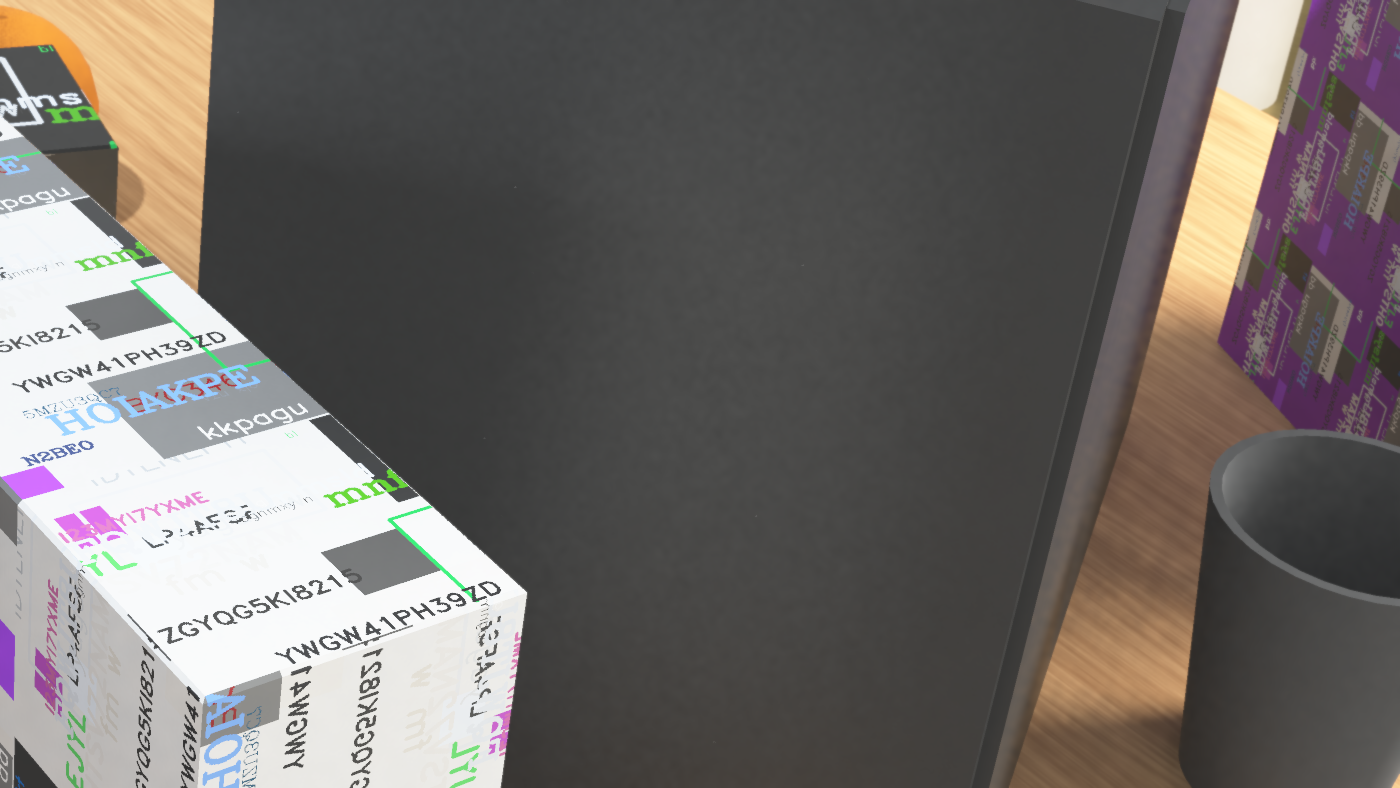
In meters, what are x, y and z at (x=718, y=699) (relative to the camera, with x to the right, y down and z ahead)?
(0.004, 0.063, 0.586)

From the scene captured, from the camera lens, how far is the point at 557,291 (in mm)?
550

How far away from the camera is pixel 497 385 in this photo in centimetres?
56.5

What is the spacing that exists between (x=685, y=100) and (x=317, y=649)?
0.461 feet

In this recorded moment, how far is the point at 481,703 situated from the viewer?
461mm

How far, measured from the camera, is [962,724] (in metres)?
0.57

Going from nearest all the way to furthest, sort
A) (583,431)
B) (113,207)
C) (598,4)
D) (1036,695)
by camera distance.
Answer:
(598,4), (583,431), (1036,695), (113,207)

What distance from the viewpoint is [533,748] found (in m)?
0.61

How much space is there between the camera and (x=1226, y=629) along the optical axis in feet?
2.25

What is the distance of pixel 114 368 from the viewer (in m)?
0.49

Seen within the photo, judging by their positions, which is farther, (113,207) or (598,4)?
(113,207)

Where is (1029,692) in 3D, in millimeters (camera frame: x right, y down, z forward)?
(77, 70, 666)

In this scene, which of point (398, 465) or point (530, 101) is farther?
point (398, 465)

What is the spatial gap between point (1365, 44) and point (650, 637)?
35.6 cm

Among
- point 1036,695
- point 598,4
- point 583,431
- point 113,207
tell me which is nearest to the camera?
point 598,4

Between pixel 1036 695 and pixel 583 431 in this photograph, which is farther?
pixel 1036 695

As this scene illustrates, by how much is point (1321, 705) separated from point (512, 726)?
20.2 cm

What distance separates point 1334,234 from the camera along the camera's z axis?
2.795 ft

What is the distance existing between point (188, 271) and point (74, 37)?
0.535ft

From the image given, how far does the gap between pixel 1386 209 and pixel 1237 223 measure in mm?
169

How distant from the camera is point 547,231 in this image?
1.785ft

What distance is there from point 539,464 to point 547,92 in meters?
0.08

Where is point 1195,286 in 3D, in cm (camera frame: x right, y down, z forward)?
(16.6, -3.6, 95.0)
